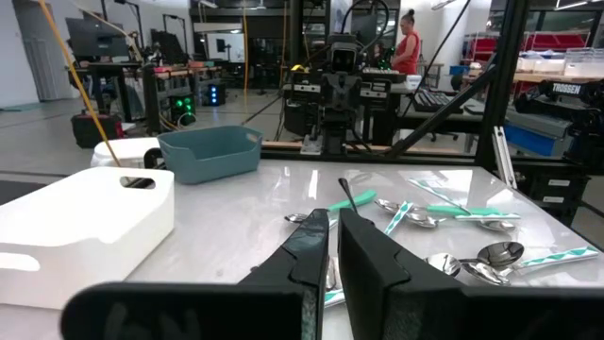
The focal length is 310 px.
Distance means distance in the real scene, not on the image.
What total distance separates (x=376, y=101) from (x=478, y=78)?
0.29 metres

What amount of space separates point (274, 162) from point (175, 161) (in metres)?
0.23

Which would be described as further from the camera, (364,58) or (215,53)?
(215,53)

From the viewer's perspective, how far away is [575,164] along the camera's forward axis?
0.72 meters

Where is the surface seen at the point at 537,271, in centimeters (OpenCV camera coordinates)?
(28.4, 12.0, 36.9)

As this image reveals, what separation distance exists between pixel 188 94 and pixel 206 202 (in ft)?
14.74

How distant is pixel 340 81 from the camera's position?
56.1cm

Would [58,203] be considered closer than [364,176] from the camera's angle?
Yes

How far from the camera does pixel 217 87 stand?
15.921 ft

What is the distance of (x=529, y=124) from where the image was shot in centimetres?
236.0

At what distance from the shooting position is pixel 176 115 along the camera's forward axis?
4459mm

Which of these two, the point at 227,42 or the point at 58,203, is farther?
the point at 227,42

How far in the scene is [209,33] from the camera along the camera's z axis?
471.3 cm

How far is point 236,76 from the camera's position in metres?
4.90

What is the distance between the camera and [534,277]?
0.36 metres

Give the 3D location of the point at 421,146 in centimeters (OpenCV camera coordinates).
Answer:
(31.4, -7.0, 82.0)

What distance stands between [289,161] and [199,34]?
4786 millimetres
